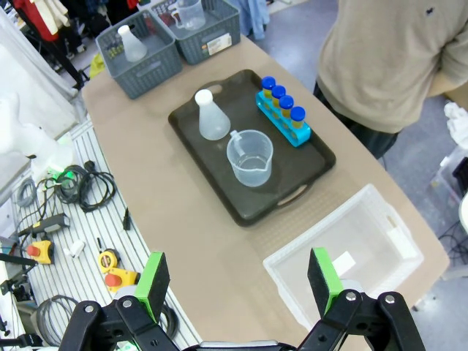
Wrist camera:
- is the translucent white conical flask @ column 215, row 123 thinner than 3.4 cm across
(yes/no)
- no
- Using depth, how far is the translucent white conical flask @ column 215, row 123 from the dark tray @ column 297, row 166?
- 22.8 cm
